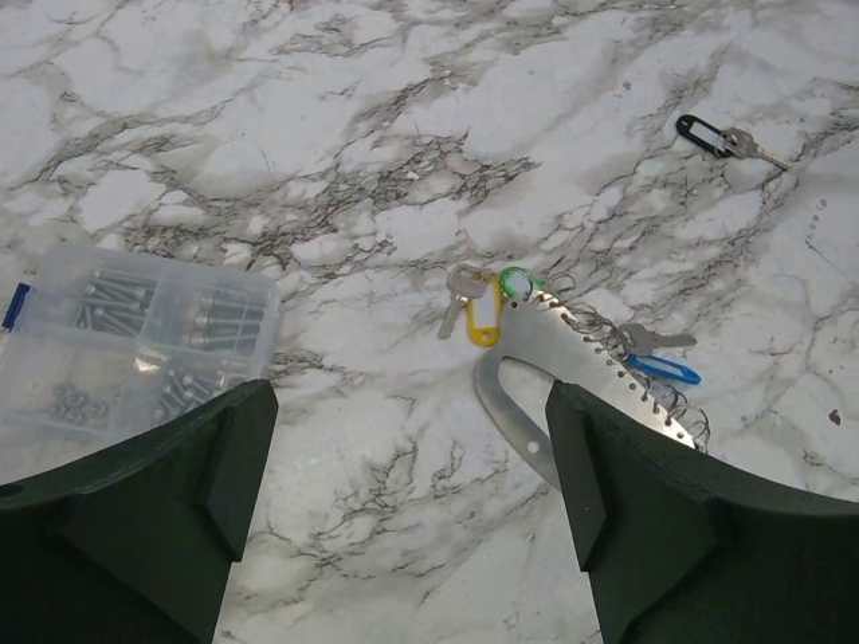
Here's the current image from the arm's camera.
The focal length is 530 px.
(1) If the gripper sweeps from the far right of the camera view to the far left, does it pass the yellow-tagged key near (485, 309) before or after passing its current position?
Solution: Before
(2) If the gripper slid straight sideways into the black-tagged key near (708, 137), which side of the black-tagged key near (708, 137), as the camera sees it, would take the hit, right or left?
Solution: Left
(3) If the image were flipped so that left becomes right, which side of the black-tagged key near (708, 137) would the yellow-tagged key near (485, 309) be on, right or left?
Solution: Right
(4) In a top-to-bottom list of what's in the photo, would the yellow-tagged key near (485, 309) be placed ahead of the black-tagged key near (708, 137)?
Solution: No
